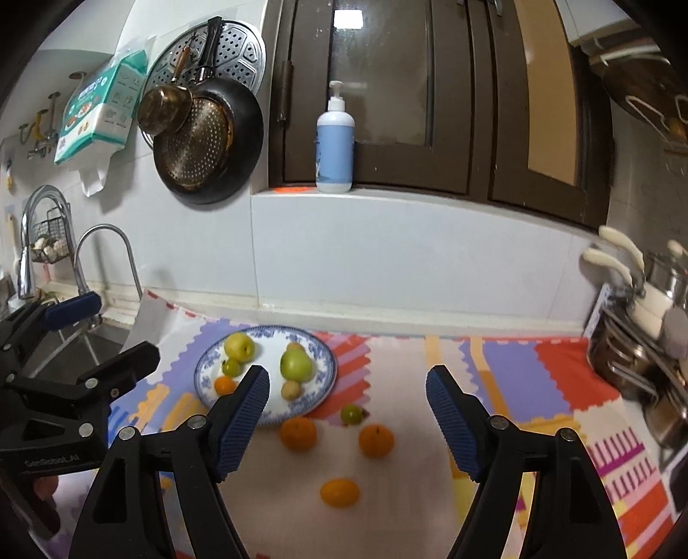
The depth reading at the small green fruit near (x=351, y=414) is 29.2 centimetres.
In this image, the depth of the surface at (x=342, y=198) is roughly 37.6 centimetres.
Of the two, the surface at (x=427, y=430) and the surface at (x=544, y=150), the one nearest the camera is the surface at (x=427, y=430).
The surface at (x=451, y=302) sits 43.6 centimetres from the camera.
